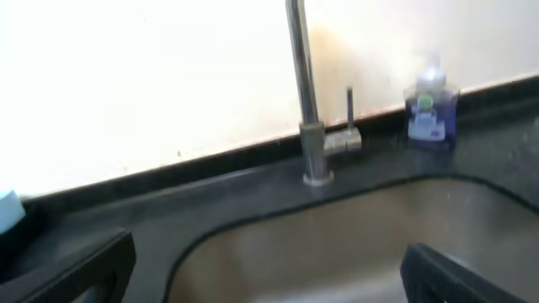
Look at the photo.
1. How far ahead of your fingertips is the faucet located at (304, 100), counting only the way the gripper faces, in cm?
Close to 29.5 centimeters.
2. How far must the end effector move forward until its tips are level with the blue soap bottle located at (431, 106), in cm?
About 33.0 centimeters, forward only.
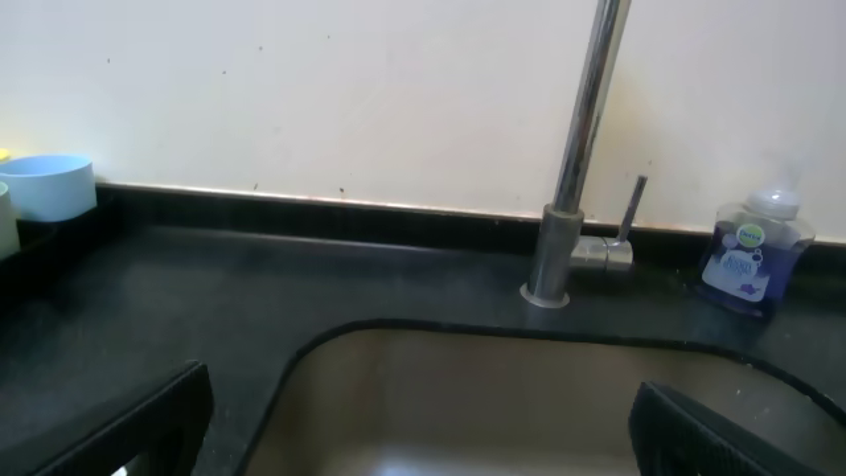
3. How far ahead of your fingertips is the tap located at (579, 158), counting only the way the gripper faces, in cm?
Close to 28.0 centimeters.
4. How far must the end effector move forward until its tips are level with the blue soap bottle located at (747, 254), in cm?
About 28.5 centimeters, forward only.
